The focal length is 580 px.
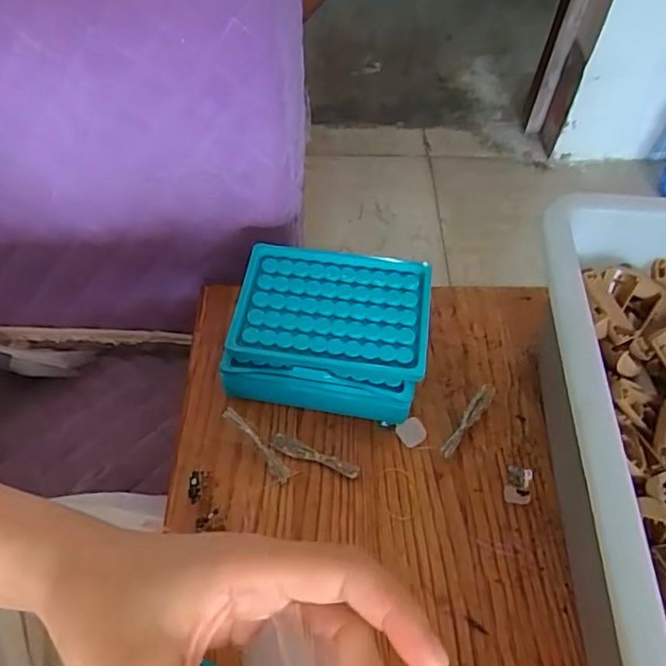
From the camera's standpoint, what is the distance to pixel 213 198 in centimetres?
45.0

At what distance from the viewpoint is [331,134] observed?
61.11 inches

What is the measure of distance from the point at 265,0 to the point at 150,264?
0.734 feet

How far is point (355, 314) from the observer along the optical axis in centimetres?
40.5

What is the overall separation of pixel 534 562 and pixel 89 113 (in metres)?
0.420

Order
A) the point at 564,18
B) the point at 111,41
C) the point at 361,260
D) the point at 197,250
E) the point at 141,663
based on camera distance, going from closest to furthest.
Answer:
the point at 141,663 → the point at 111,41 → the point at 361,260 → the point at 197,250 → the point at 564,18

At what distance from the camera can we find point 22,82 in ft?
1.237

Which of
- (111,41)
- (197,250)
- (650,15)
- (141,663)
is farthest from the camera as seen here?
(650,15)

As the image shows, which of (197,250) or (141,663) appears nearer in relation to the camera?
(141,663)

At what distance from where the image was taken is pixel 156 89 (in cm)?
38.8

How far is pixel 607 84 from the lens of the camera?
144.9cm

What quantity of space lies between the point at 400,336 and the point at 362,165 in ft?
3.873

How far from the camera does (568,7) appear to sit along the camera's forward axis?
148.3 cm

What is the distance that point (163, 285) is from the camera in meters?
0.500

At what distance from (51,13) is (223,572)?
34.5 centimetres

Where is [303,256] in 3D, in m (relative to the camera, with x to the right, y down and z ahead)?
(-0.022, -0.058, 0.434)

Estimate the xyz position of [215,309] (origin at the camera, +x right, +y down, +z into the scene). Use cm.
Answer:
(-9.5, -1.9, 46.8)

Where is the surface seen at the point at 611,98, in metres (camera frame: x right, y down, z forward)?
(0.716, -0.604, 1.483)

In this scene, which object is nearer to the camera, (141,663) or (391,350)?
(141,663)

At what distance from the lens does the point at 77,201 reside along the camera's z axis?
1.451ft

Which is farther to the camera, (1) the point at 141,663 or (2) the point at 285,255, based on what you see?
(2) the point at 285,255

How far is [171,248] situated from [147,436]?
0.535ft

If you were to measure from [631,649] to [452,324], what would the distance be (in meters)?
0.273
